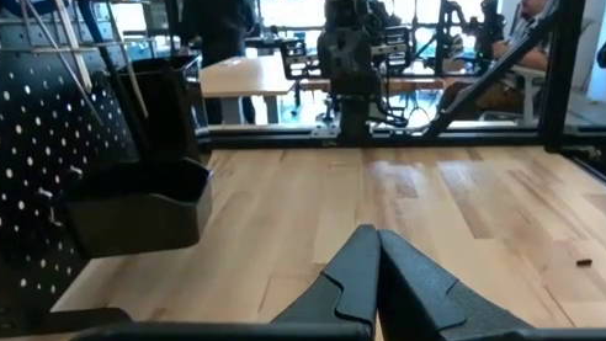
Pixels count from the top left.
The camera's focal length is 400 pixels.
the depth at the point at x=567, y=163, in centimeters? 51.6 cm
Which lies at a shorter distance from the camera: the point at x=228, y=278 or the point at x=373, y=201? the point at x=228, y=278
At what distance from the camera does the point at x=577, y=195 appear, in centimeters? 43.4 cm
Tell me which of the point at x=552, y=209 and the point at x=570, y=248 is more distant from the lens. the point at x=552, y=209
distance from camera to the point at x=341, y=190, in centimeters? 49.4 cm
